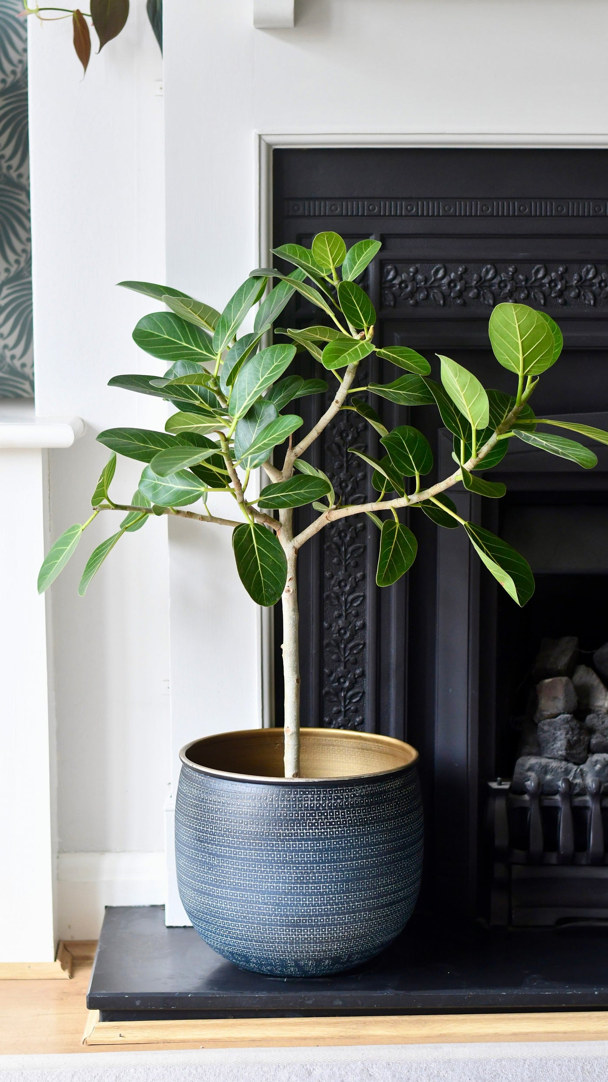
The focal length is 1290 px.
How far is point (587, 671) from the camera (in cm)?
180.8
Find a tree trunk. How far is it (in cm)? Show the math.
Position in the image: (291, 668)
Edges: (289, 551), (291, 776)
Size in pixels = √((291 - 289)² + (776 - 551)²) = 225 px
Real size ≈ 26.4 cm
Depth = focal length × real size / size in pixels = 1290 × 26.4 / 225 = 151.4 cm
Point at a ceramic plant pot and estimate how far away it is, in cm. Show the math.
Position in the image: (299, 848)
Edges: (175, 850), (420, 844)
Size in pixels = √((420 - 175)² + (850 - 844)²) = 245 px
Real size ≈ 27.6 cm
Depth = focal length × real size / size in pixels = 1290 × 27.6 / 245 = 145.3 cm
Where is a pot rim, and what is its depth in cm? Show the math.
Position in the image: (301, 780)
Edges: (180, 759), (418, 759)
Size in pixels = 418 - 180 = 238 px
Real size ≈ 26.9 cm
Depth = focal length × real size / size in pixels = 1290 × 26.9 / 238 = 145.8 cm
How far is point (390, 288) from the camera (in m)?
1.65
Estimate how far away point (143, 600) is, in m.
1.73
